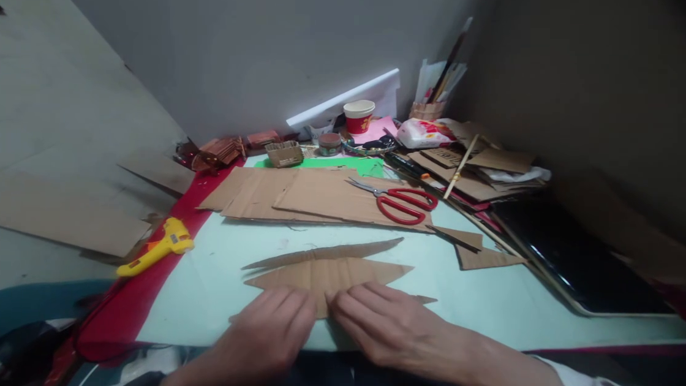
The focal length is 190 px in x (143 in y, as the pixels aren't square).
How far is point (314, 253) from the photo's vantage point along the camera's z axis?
26.8cm

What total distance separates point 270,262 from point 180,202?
1.061 feet

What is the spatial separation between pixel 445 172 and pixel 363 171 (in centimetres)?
15.0

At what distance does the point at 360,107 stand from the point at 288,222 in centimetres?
39.9

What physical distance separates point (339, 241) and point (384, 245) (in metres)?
0.068

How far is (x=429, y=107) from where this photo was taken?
19.27 inches

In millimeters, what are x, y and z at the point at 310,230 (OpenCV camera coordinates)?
(-56, 87, 321)

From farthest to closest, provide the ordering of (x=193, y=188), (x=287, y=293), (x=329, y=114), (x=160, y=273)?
1. (x=329, y=114)
2. (x=193, y=188)
3. (x=160, y=273)
4. (x=287, y=293)

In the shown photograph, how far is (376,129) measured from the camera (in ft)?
1.838

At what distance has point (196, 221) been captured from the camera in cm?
33.7

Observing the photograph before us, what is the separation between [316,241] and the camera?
0.305 meters

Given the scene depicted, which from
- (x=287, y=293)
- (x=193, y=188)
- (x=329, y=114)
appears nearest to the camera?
(x=287, y=293)

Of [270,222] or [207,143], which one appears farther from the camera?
[207,143]

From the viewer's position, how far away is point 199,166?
1.456 ft

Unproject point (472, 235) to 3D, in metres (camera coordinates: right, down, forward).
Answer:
(0.184, 0.083, 0.310)

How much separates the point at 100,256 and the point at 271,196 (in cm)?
133.4

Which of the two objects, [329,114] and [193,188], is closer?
[193,188]

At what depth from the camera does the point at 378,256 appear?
28.3 centimetres

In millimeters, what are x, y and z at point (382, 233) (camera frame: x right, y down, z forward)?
(60, 86, 317)

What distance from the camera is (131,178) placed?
3.288 feet

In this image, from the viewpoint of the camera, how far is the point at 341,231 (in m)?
0.319

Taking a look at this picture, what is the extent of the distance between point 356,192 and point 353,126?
0.905 feet
